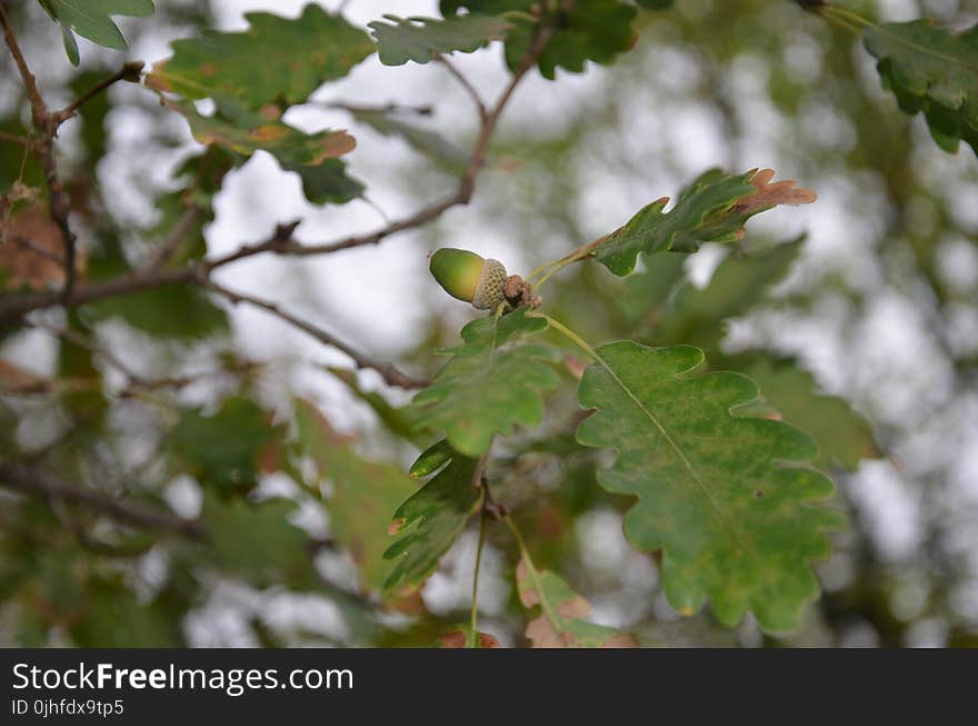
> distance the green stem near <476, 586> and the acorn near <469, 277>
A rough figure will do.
8 cm
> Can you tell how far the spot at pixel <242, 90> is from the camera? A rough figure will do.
39 cm
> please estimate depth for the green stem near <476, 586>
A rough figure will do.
36 cm
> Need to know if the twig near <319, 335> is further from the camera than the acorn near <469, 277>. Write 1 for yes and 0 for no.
1
